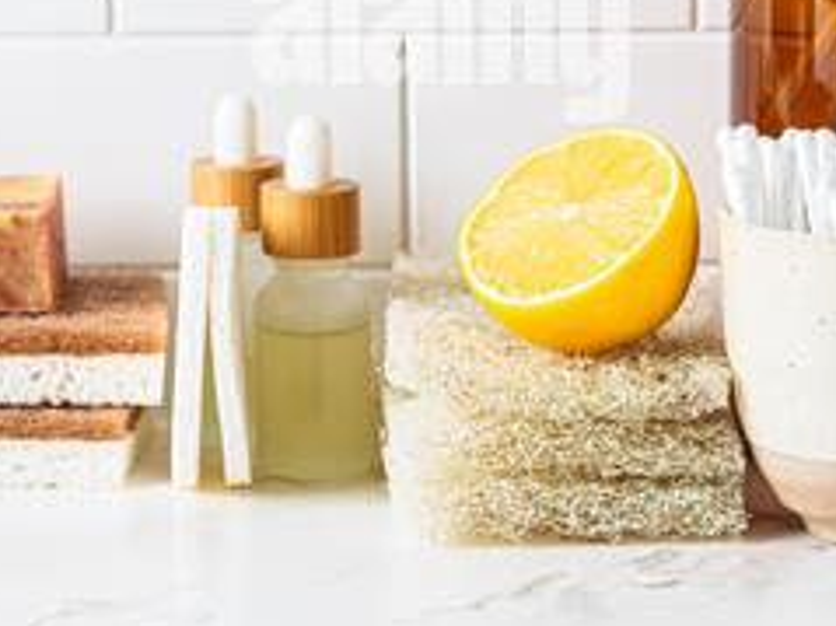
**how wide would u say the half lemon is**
6.5 centimetres

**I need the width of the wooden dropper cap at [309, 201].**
2.7 centimetres

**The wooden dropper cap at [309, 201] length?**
3.9 centimetres

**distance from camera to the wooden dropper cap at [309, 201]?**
112.1 centimetres

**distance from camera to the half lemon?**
109.8 centimetres

